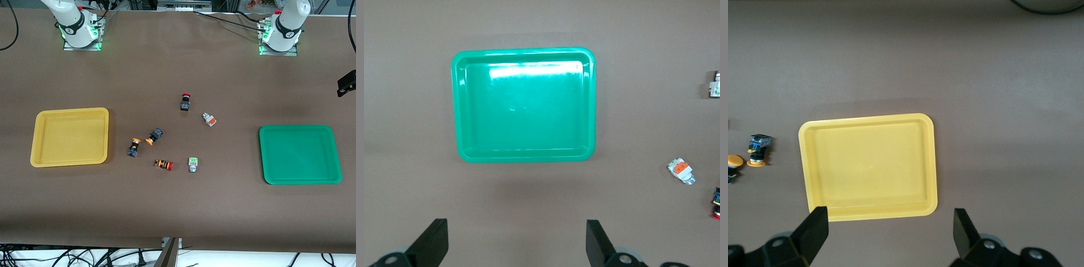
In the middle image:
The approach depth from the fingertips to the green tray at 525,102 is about 0.423 m.
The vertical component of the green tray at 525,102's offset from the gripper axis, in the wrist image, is 0.107 m up.
